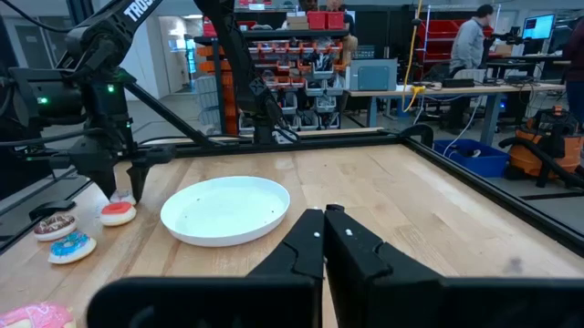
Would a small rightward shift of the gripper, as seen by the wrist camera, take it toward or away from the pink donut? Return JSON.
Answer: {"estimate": "away from"}
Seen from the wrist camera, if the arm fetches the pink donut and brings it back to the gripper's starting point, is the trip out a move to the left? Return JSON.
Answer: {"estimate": "yes"}
